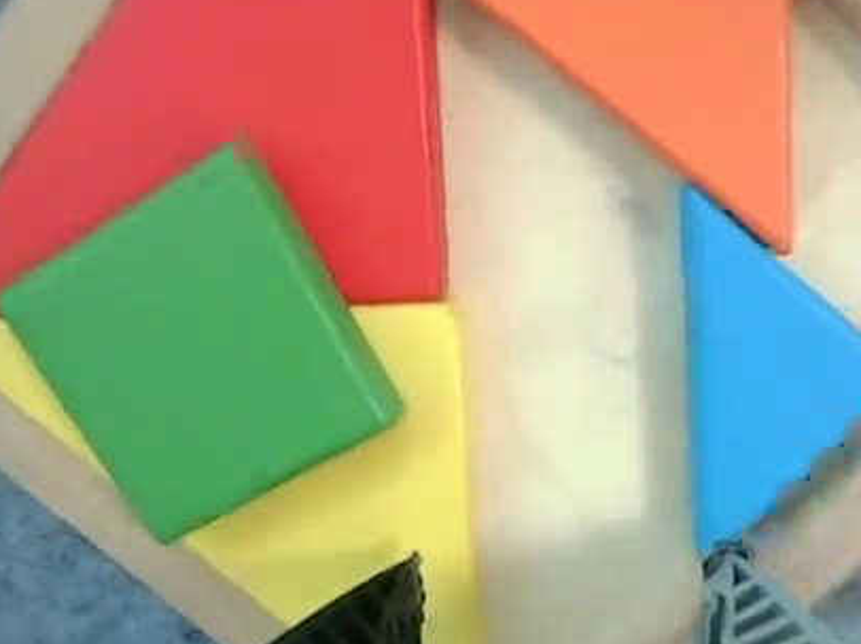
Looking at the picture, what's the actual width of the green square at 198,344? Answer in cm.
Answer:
Approximately 3.5 centimeters.
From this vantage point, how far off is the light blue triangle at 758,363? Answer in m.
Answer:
0.111 meters or so.
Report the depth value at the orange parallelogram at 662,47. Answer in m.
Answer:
0.102 meters from the camera.
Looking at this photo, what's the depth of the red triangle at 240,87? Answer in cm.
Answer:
Depth: 10.7 centimeters.
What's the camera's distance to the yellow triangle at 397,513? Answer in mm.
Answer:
121 millimeters.
